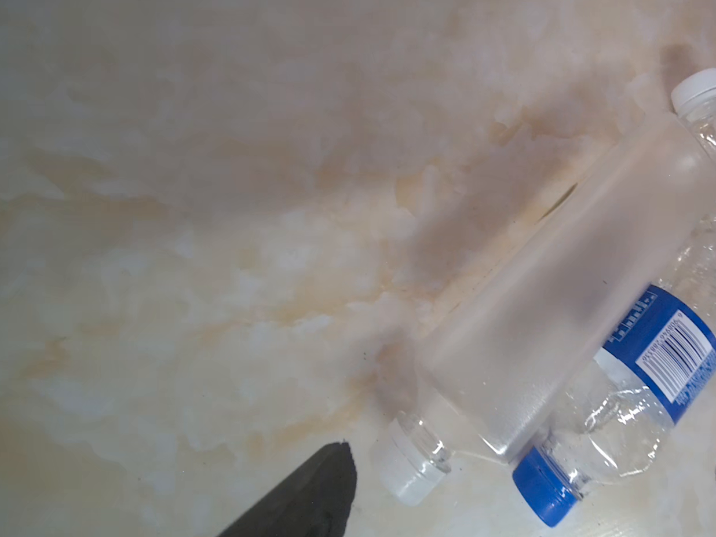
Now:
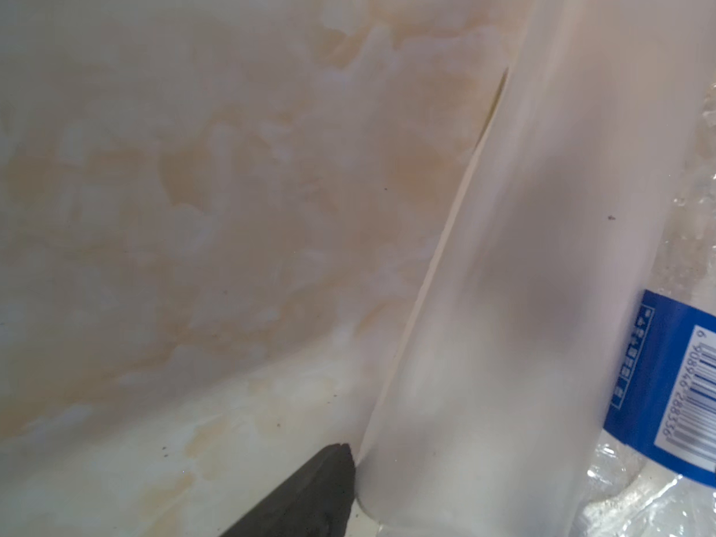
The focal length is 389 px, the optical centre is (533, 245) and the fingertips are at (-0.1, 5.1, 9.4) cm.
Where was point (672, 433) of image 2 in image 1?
[647, 360]
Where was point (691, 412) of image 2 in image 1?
[661, 353]
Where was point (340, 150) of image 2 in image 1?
[492, 193]
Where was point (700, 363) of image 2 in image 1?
[674, 330]
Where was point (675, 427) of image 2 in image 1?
[650, 358]
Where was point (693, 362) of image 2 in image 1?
[671, 328]
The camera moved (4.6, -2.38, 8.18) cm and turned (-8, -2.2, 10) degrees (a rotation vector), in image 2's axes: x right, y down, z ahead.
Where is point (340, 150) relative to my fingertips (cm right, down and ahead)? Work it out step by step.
In image 1: (492, 193)
Lens distortion: small
Corrected for the turn = (492, 193) rotated by (8, 2.2, -10) degrees = (493, 144)
Parallax in x = 493 − 340 = 153 px
Pixels from centre = 493 − 533 = -40 px
Depth = (focal length × move right − pixels from centre × move ahead) ÷ parallax = (389 × 4.6 − (-40) × 8.18) ÷ 153 = (1789.4 − (-327.2)) ÷ 153 = 2116.6 ÷ 153 = 13.8 cm
Right of the camera ≈ -6.9 cm
Down from the camera ≈ -3.2 cm
From the fingertips = (right, down, depth) − fingertips = (-6.9, -3.2, 13.8) − (-0.1, 5.1, 9.4) = (-6.8, -8.3, 4.4) cm
Between the fingers? no
